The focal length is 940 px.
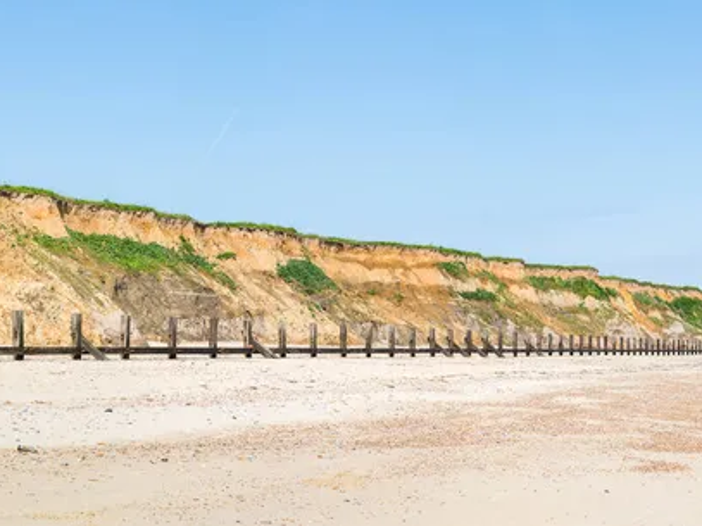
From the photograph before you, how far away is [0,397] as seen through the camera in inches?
634

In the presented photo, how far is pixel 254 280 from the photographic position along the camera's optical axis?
197 ft

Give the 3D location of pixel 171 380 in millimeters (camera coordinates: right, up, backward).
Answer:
(-3966, -2594, -20792)

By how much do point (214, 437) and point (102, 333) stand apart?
29096 mm

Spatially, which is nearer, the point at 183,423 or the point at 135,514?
the point at 135,514

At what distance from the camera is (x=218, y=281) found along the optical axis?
5561 cm

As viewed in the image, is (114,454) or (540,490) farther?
(114,454)

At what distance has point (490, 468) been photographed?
33.8 feet

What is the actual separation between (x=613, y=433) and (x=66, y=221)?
42824mm

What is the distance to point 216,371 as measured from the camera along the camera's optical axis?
963 inches

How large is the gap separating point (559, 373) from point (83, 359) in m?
16.6

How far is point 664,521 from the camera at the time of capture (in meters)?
7.86

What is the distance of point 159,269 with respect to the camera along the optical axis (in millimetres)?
51319

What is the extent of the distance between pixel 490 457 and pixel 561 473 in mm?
1164

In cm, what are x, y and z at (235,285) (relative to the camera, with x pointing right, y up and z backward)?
(-699, -136, -5683)

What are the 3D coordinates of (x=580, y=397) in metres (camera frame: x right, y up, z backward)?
(5.24, -3.08, -21.44)

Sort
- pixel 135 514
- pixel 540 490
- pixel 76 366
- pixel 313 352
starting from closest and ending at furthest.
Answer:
pixel 135 514 < pixel 540 490 < pixel 76 366 < pixel 313 352

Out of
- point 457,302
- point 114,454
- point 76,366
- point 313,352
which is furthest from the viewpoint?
point 457,302

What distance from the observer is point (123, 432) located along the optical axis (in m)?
12.6

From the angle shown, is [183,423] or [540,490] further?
[183,423]

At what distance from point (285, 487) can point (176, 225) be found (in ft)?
168

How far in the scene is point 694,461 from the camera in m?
11.3

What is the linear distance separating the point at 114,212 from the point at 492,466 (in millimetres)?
47203
